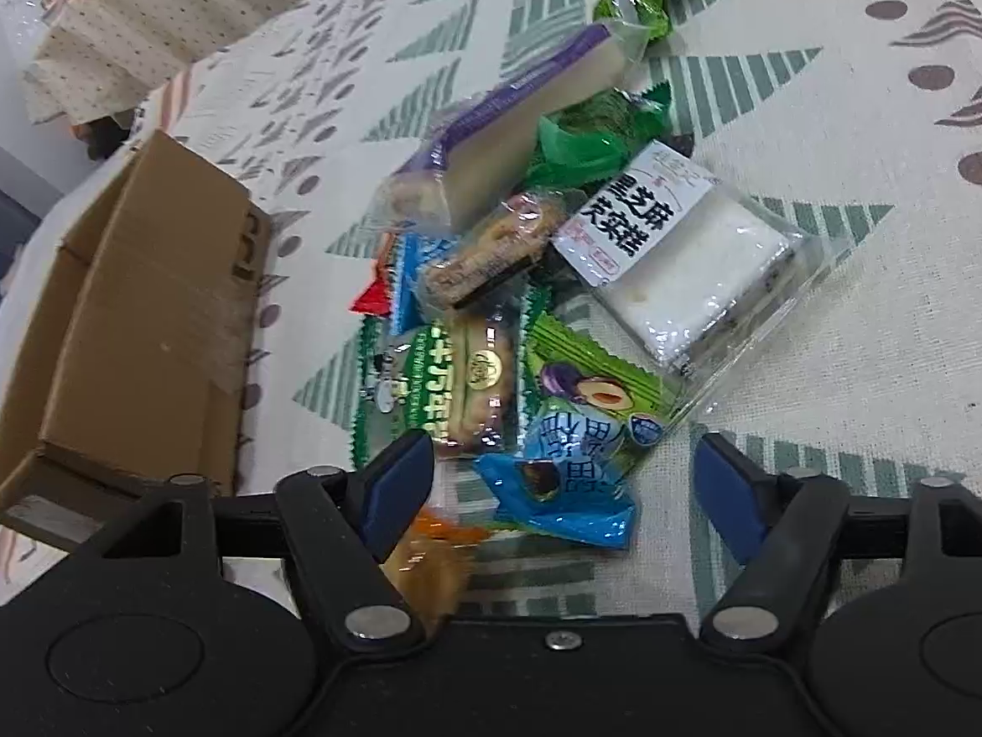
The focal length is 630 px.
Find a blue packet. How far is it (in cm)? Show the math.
Location: (566, 490)
Opposite edges: (543, 532), (578, 406)
Apparent size = sqrt((578 - 543)^2 + (532 - 406)^2) = 131 px
Real size: about 3.5 cm
Distance from the camera = focal length * real size / apparent size = 630 * 3.5 / 131 = 16.8 cm
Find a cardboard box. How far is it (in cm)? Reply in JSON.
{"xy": [123, 395], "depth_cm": 21.2}
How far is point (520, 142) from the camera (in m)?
0.219
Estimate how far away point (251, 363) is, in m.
0.298
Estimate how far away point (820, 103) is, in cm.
20.1
